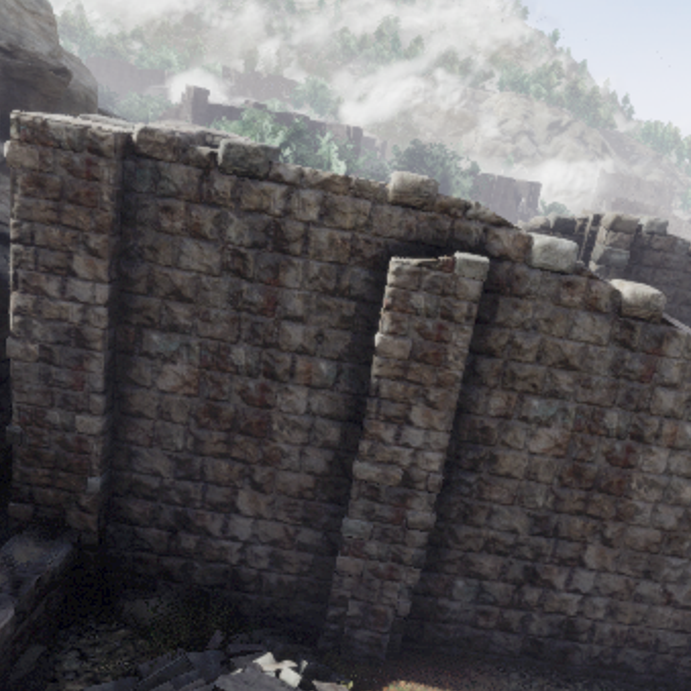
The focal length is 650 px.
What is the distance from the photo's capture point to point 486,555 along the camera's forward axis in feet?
34.1

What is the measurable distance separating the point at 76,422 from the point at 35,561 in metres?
2.00

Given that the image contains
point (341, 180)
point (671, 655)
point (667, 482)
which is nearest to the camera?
point (341, 180)

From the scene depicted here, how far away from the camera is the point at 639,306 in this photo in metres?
8.96

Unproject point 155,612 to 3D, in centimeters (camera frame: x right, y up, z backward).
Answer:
(-286, -417, -1064)

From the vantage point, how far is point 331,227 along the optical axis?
9.26 metres

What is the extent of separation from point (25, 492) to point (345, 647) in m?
5.48

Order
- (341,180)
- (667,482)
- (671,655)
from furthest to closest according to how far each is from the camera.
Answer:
1. (671,655)
2. (667,482)
3. (341,180)

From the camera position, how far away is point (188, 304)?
982 cm

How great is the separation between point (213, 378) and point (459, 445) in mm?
3849

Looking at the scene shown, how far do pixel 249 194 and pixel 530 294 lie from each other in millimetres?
4168

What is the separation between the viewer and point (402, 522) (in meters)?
9.96

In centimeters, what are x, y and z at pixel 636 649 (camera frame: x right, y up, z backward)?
(507, -529, -1059)

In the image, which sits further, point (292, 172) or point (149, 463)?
point (149, 463)

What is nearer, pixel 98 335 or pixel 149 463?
pixel 98 335

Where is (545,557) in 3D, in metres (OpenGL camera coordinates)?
(3.31, -3.50, -10.30)

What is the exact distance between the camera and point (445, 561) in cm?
1051

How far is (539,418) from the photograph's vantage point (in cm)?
967

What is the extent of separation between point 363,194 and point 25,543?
23.0 feet

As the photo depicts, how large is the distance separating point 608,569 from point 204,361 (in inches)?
286

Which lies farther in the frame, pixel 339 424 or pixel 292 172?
pixel 339 424

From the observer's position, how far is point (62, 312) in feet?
32.0

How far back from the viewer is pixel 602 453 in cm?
970
